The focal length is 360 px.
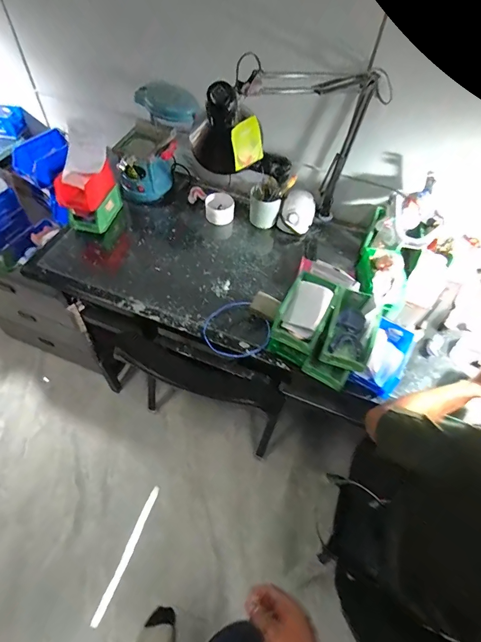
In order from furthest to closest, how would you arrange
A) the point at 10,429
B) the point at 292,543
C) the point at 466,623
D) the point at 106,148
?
the point at 10,429 → the point at 292,543 → the point at 106,148 → the point at 466,623

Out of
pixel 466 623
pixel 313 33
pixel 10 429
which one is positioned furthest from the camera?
pixel 10 429

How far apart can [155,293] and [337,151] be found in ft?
2.152

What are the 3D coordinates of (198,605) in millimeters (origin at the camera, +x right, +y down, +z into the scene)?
(-144, 972, 1217)

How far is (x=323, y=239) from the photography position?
1183 mm

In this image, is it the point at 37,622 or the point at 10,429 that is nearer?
the point at 37,622

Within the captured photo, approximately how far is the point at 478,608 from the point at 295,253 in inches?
38.01

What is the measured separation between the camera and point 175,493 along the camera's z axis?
1.411 metres

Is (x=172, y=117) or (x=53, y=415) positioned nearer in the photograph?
(x=172, y=117)

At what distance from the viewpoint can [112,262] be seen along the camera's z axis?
3.469ft

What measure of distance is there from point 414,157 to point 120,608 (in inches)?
66.85

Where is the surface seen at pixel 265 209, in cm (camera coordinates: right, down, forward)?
(7.7, -34.1, 108.5)

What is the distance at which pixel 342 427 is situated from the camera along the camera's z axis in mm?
1339

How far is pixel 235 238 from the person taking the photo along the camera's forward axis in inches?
44.25

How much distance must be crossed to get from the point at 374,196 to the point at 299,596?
1.301 m

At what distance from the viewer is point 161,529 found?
4.434 ft

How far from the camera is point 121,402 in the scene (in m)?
1.485

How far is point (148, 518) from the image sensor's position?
1.364 metres

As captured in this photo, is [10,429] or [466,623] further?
[10,429]

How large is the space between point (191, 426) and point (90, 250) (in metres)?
0.831

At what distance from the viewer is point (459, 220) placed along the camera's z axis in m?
1.018

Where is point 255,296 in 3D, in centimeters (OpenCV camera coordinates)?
(4.2, -6.6, 96.5)

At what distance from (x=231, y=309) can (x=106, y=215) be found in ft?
1.611
